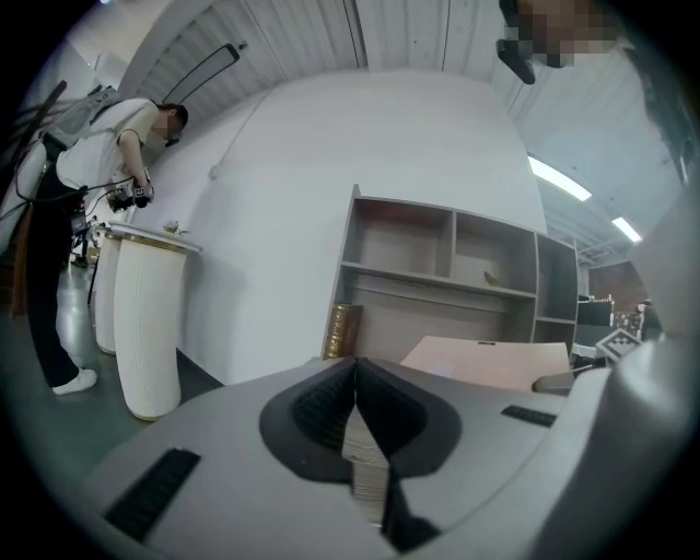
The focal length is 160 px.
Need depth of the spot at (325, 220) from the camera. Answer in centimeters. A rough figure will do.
64cm

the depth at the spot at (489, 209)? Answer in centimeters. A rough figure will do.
53cm

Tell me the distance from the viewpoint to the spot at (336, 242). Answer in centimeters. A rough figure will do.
62cm

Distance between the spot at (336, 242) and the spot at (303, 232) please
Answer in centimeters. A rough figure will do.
15cm

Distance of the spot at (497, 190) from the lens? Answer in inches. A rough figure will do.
21in

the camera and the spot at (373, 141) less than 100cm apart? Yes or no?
yes

